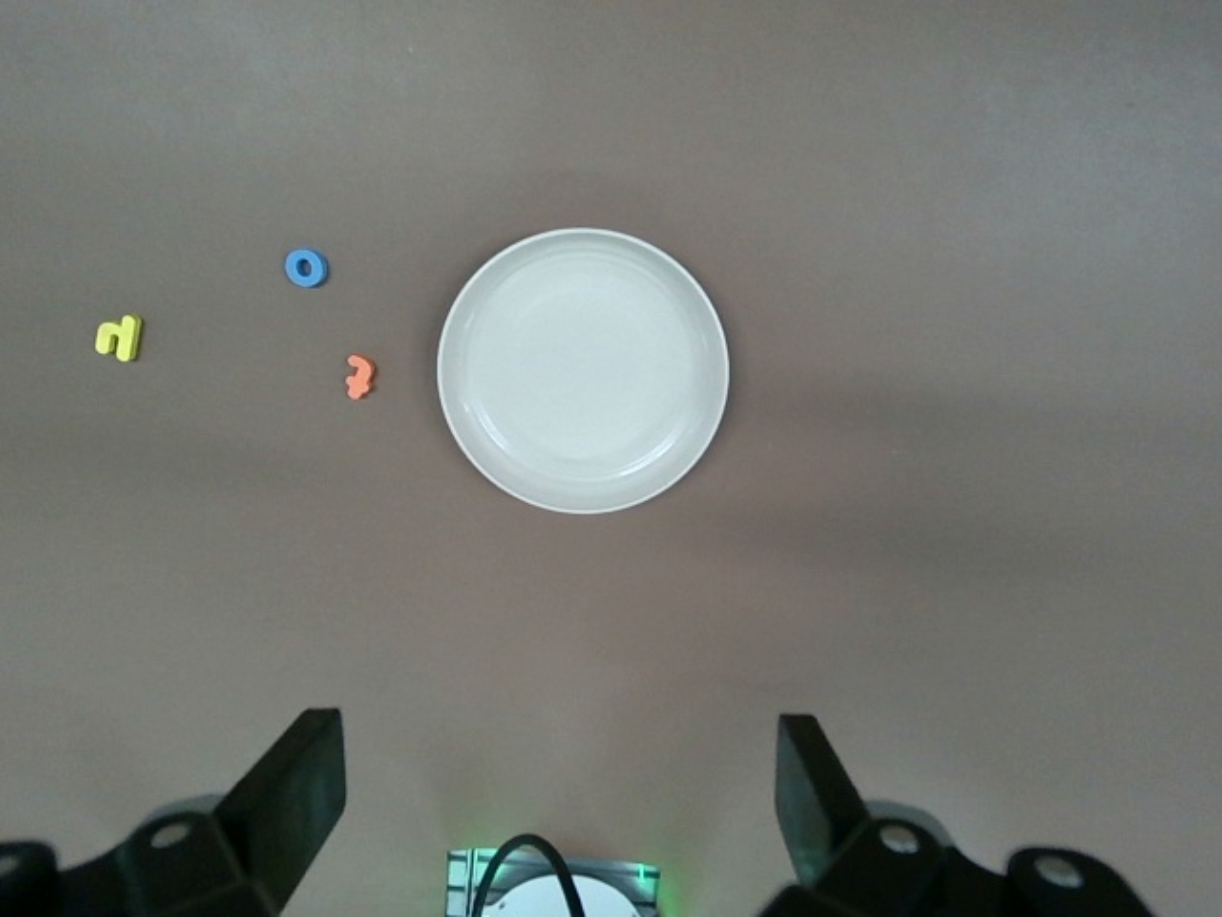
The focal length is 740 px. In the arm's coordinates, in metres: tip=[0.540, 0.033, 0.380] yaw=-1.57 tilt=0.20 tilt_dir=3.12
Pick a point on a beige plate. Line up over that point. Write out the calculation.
Beige plate: pixel (583, 369)
Going straight down, the gripper lands at: (596, 380)
Gap right in the image ≈ -0.009 m
Gap up in the image ≈ 0.008 m
Image right, in the arm's axes = (cos(yaw), sin(yaw)) = (cos(-1.57), sin(-1.57)) = (0.001, -1.000)
Image up, in the arm's axes = (-sin(yaw), cos(yaw)) = (1.000, 0.001)
Move = gap right × image right + gap up × image up = -0.009 × (0.001, -1.000) + 0.008 × (1.000, 0.001) = (0.008, 0.009) m
Target = tip + move = (0.540, 0.033) + (0.008, 0.009) = (0.548, 0.042) m
Distance to move = √(0.008² + 0.009²) = 0.012 m
Already lined up (within 0.02 m)? 0.012 < 0.02, so yes
